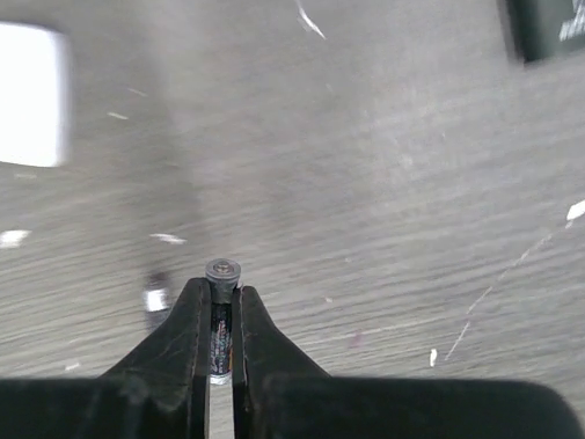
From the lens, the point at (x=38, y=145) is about 7.0 in away.
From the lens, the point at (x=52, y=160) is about 7.1 in away.
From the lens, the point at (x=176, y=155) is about 7.4 in away.
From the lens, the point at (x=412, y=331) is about 8.5 in away.
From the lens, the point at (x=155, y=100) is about 7.1 in away.
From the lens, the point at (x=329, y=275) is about 8.1 in away.
